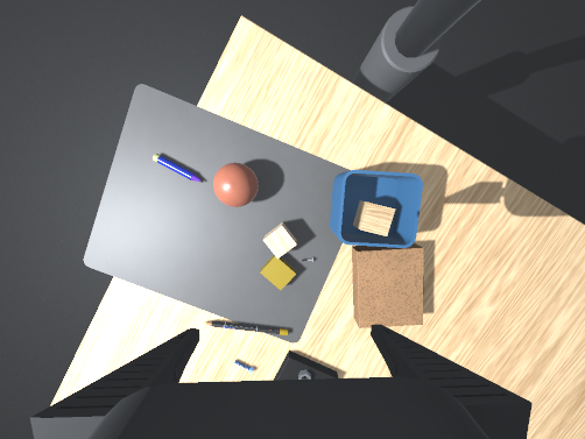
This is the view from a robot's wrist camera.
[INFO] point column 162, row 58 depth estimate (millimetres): 1179
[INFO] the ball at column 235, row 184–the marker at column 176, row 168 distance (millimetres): 121
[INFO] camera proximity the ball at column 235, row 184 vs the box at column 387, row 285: ball
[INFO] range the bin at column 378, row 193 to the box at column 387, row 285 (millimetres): 149
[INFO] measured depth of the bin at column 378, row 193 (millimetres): 408
